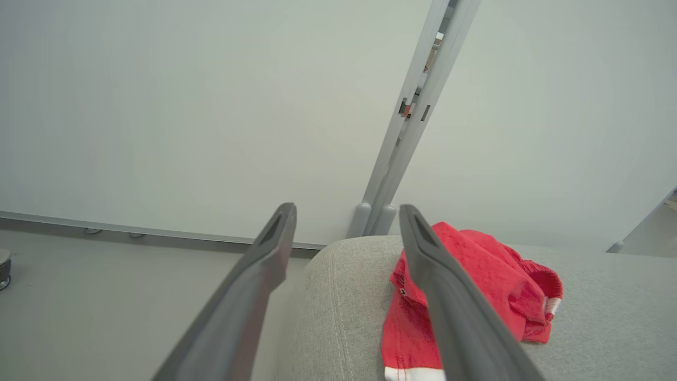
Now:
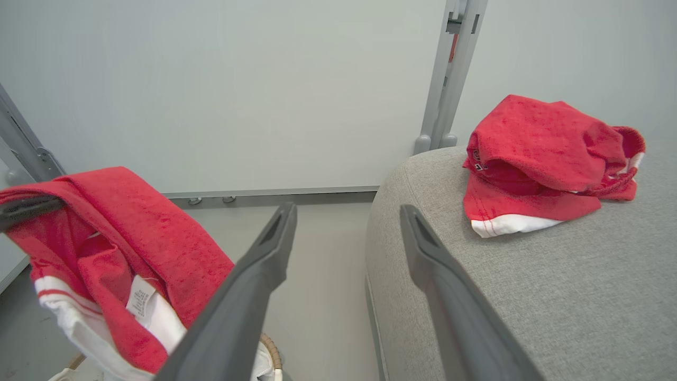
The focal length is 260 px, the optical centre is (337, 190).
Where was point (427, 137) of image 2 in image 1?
[368, 205]
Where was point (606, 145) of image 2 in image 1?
[528, 304]
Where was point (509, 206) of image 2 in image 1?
[426, 355]
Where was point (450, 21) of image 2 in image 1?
[403, 105]
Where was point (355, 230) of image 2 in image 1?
[278, 292]
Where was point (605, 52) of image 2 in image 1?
[532, 157]
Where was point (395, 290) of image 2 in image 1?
out of view
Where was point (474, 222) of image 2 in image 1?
[387, 369]
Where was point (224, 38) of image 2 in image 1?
[161, 66]
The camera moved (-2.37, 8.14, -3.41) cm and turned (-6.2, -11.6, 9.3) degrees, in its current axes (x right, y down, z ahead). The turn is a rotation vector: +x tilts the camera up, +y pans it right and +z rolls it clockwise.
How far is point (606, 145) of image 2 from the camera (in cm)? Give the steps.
In image 1: (528, 304)
Lens distortion: too large to triangulate
Estimated depth ~ 21.0 cm
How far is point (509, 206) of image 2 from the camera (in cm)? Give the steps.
In image 1: (426, 355)
Lens distortion: small
Without the rotation = (426, 355) rotated by (6.2, 11.6, -9.3) degrees = (508, 311)
Parallax in y = 311 - 206 = 105 px
Pixels from centre = 311 - 190 = 121 px
Depth = (focal length * move down - pixels from centre * move ahead) / parallax = (260 * 8.14 - 121 * (-3.41)) / 105 = (2116.4 - (-412.61)) / 105 = 2529.01 / 105 = 24.1 cm
